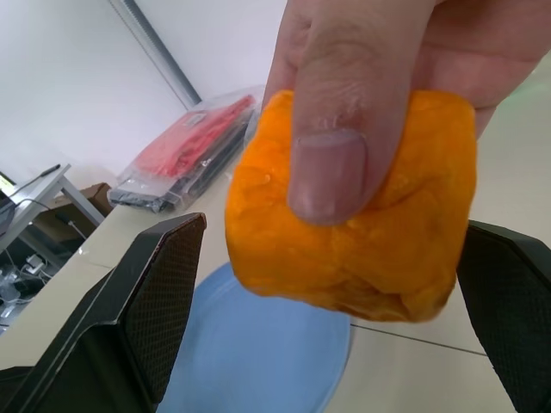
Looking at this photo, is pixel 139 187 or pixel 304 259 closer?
pixel 304 259

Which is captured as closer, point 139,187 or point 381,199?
point 381,199

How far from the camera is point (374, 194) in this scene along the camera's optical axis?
0.068 m

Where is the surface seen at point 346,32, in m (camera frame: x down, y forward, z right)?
(-0.033, 0.065, 0.014)

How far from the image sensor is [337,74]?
6.4 cm

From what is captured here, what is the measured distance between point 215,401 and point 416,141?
0.298 meters

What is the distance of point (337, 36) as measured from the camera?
0.066m

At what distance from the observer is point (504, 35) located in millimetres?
88

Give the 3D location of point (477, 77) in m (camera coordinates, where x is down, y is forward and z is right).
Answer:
(-0.037, 0.097, 0.059)

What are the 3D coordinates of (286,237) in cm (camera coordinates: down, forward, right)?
(0.7, 8.0, 0.4)

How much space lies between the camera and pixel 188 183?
0.611 metres

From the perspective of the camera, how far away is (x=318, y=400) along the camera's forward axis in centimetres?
25.1

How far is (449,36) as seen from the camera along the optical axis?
0.092 m

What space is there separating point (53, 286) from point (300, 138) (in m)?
0.708

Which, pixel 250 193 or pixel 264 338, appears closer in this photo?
pixel 250 193

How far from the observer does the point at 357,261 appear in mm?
73

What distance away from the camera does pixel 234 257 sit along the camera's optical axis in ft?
0.285

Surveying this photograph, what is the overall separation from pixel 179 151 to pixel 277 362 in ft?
1.489

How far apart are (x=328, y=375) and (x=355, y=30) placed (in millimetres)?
257

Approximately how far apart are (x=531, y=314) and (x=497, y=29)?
71mm

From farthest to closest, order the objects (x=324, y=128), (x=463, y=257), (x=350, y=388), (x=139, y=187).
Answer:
(x=139, y=187) > (x=350, y=388) > (x=463, y=257) > (x=324, y=128)

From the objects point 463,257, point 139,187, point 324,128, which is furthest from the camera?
point 139,187

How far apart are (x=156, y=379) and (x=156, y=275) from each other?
0.021m
